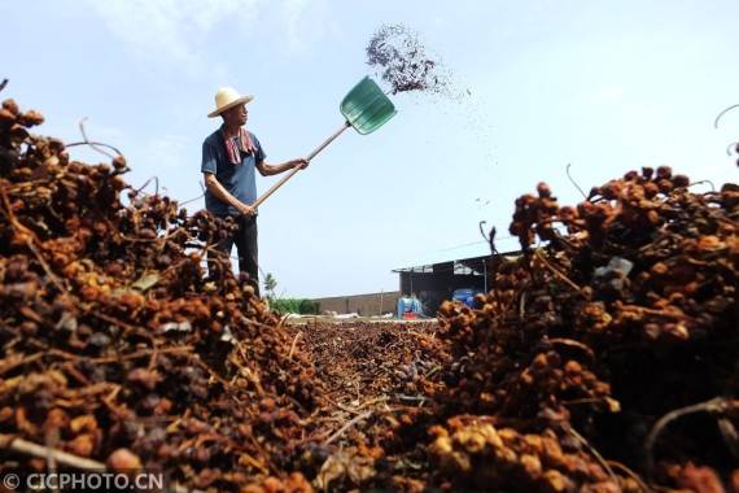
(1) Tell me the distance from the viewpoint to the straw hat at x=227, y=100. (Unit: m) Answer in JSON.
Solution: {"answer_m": 4.845}
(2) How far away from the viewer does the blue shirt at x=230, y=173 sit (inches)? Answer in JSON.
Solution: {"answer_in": 188.5}
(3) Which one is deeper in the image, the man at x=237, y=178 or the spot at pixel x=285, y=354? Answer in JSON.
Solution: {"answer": "man at x=237, y=178"}
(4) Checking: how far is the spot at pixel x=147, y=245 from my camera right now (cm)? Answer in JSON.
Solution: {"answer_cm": 261.9}
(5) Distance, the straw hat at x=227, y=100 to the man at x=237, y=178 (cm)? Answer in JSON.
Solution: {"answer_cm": 56.1}
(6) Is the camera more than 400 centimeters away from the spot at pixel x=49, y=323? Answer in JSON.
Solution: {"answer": false}
